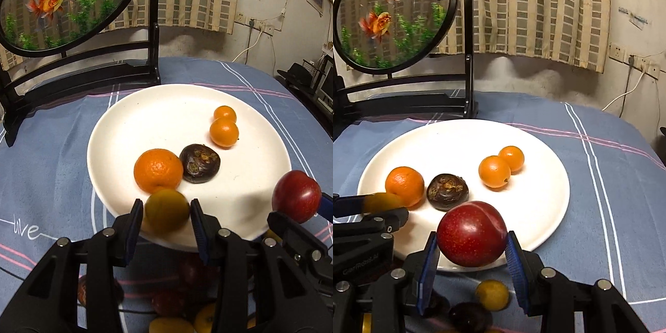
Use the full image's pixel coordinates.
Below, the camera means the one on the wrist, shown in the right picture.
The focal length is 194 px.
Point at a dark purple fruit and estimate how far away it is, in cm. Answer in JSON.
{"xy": [447, 192], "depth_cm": 20.2}
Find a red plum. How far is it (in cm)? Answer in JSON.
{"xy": [472, 234], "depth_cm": 9.7}
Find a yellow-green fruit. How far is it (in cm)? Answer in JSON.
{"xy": [383, 203], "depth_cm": 17.3}
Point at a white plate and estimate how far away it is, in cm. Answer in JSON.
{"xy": [538, 183], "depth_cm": 23.3}
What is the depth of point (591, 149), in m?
0.283
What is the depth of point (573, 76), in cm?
74.5
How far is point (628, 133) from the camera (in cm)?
33.6
